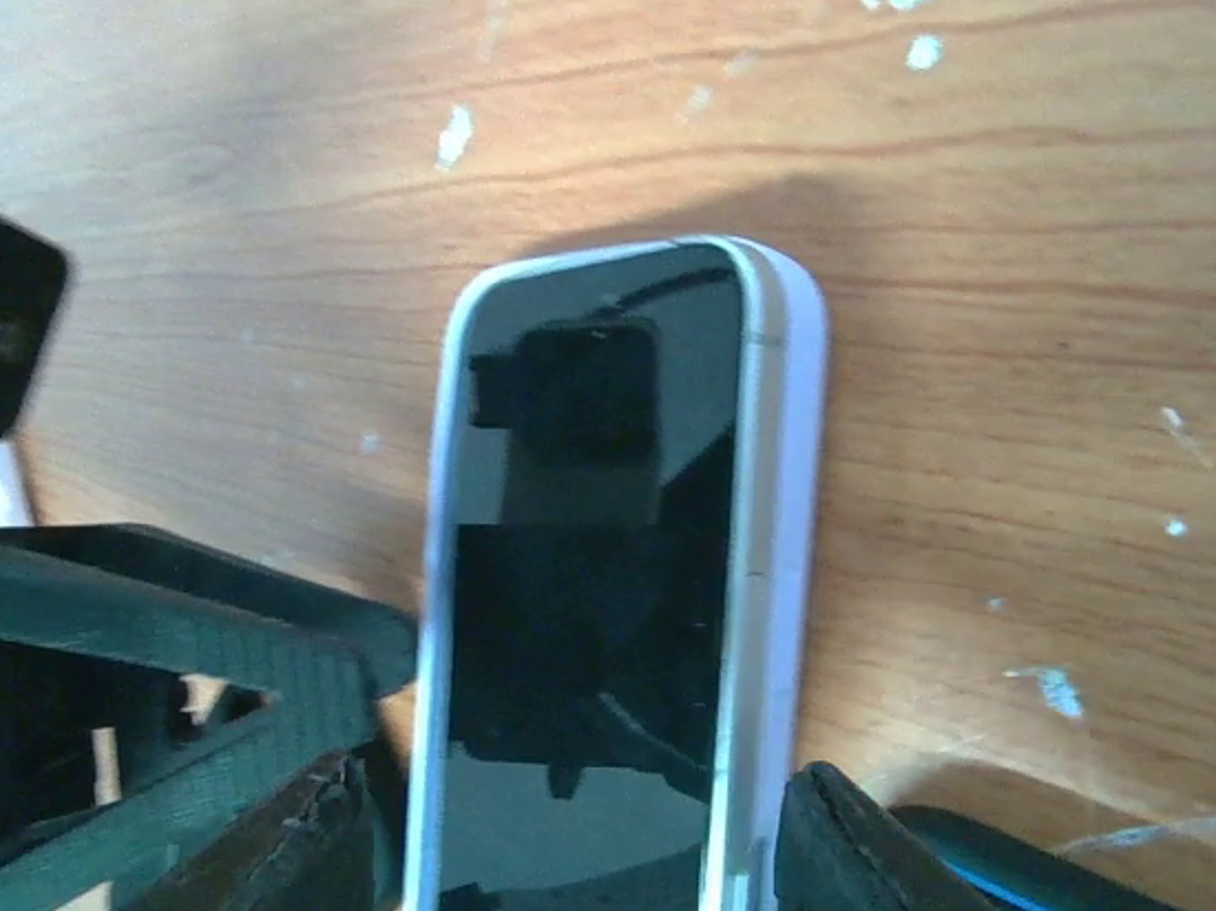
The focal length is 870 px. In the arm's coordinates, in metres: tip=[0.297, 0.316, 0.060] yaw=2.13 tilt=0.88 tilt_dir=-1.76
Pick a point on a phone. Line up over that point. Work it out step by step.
Phone: pixel (589, 677)
Where the gripper would land: (734, 742)
Gap right in the picture: about -0.028 m
Gap up in the picture: about 0.006 m
Picture right, in the arm's axes = (cos(yaw), sin(yaw)) = (cos(2.13), sin(2.13)) = (-0.531, 0.848)
Picture up, in the arm's axes = (-sin(yaw), cos(yaw)) = (-0.848, -0.531)
Move = gap right * picture right + gap up * picture up = -0.028 * (-0.531, 0.848) + 0.006 * (-0.848, -0.531) = (0.010, -0.027) m
Goal = tip + move = (0.297, 0.316) + (0.010, -0.027) = (0.307, 0.289) m
Distance to move = sqrt(0.010^2 + (-0.027)^2) = 0.029 m
Lined up to begin with (within 0.02 m)? 0.029 >= 0.02, so no
